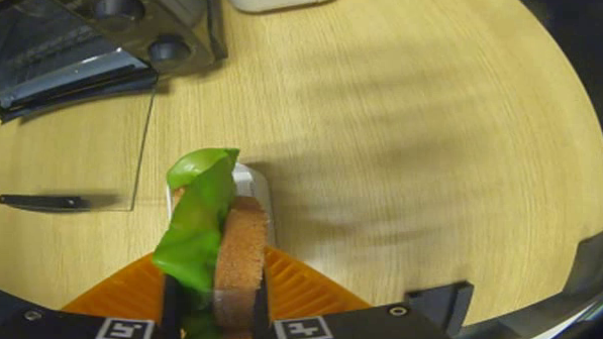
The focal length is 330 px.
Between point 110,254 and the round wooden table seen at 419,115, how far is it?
33cm

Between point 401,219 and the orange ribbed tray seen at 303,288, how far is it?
17cm

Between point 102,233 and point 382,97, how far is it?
31cm

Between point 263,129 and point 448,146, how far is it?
16cm

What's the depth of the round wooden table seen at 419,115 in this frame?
27cm

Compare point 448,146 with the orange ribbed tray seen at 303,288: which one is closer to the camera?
the orange ribbed tray seen at 303,288

